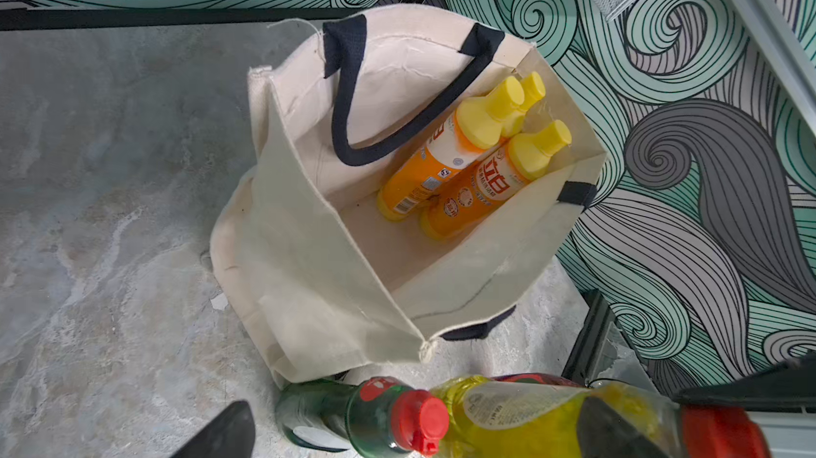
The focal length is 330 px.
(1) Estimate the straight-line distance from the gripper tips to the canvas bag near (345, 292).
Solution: 0.082 m
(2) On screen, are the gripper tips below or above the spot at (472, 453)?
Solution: above
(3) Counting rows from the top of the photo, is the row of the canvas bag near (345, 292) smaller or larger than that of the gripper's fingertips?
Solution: smaller
